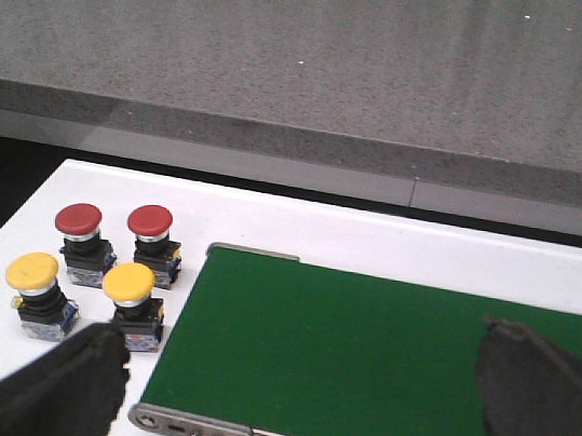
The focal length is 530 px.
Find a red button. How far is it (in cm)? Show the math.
Pixel: (80, 218)
Endpoints: (55, 219), (100, 219)
Size in the image = 100 - 55 = 45 px
Physical size ≈ 3.6 cm
Depth = focal length × physical size / size in the image = 530 × 3.6 / 45 = 42.4 cm
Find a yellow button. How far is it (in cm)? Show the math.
Pixel: (35, 270)
Endpoints: (7, 271), (57, 271)
Size in the image = 57 - 7 = 50 px
Physical size ≈ 3.7 cm
Depth = focal length × physical size / size in the image = 530 × 3.7 / 50 = 39.2 cm
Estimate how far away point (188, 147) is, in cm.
60.2
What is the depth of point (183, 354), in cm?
36.9
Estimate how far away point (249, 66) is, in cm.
64.2
